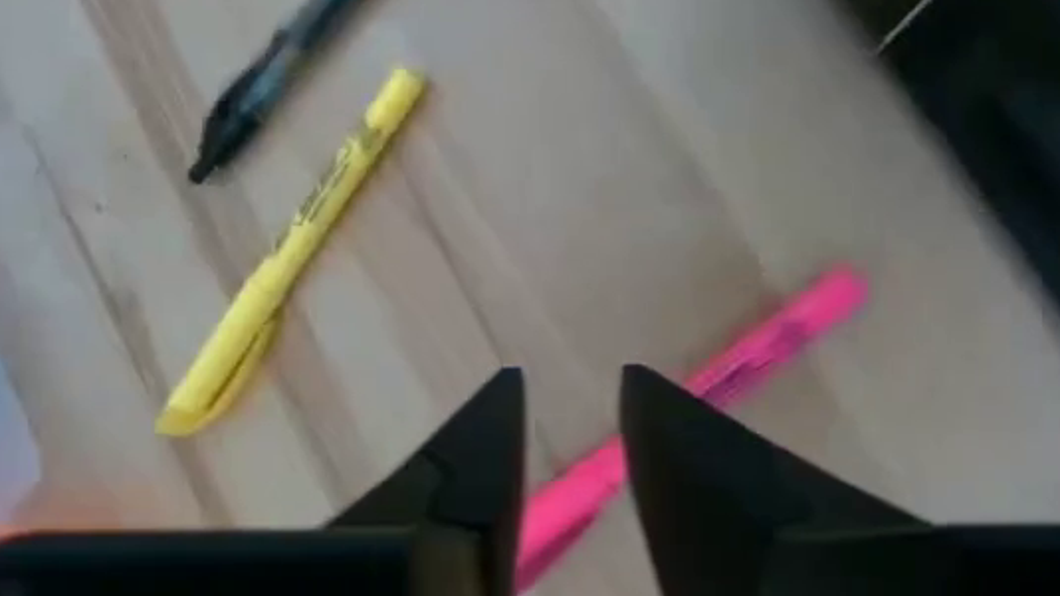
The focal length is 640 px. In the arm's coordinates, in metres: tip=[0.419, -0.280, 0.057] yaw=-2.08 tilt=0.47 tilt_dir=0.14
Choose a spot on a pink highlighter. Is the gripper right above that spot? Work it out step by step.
Pink highlighter: at (767, 343)
Where the gripper would land: (616, 352)
Error right in the image: about 0.037 m
Error up in the image: about 0.003 m
Image right, in the arm's axes = (cos(yaw), sin(yaw)) = (cos(-2.08), sin(-2.08)) = (-0.487, -0.873)
Image up, in the arm's axes = (-sin(yaw), cos(yaw)) = (0.873, -0.487)
Move = error right * image right + error up * image up = 0.037 * (-0.487, -0.873) + 0.003 * (0.873, -0.487) = (-0.015, -0.034) m
New position = tip + move = (0.419, -0.280) + (-0.015, -0.034) = (0.404, -0.314) m
Length of the move = sqrt((-0.015)^2 + (-0.034)^2) = 0.037 m
Lined up (within 0.02 m)? 0.037 >= 0.02, so no
